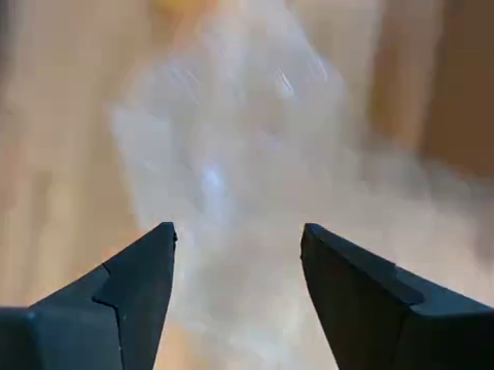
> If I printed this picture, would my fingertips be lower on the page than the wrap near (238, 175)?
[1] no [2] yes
[2] yes
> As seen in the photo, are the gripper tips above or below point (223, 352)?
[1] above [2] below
[1] above
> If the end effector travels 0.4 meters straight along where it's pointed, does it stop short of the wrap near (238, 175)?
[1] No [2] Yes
[1] No
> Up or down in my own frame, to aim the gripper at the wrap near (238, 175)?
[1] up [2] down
[2] down
